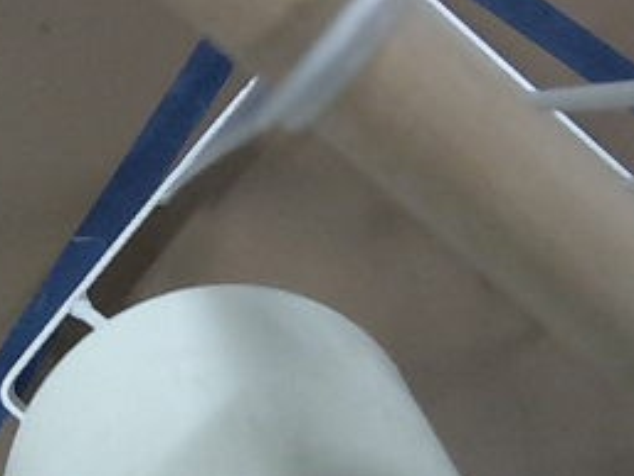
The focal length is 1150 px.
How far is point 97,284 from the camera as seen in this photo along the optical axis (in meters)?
0.26

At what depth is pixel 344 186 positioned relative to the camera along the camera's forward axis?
268mm

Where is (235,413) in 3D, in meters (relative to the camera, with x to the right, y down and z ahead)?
(-0.011, 0.023, 0.150)

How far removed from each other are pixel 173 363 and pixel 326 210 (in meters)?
0.11

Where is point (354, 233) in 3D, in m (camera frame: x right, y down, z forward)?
(0.008, -0.001, 0.268)

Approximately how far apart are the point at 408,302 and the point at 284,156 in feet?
0.15

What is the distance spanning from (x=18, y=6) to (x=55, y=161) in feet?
0.12

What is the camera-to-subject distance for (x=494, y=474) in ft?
0.90

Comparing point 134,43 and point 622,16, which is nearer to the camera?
point 134,43

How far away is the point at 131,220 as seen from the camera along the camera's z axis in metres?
0.26

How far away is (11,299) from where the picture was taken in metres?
0.25

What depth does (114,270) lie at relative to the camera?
0.26 m

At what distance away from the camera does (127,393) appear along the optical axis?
6.22 inches

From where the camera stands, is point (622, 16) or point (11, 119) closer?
point (11, 119)

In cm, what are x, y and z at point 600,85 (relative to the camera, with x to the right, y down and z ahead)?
(6.6, -3.6, 27.9)

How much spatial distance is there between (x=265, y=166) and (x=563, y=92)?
0.238ft

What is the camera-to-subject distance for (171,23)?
262mm

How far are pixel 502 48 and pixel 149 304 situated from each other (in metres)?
0.13

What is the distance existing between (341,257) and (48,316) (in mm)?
69

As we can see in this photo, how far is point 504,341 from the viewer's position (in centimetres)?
27.4
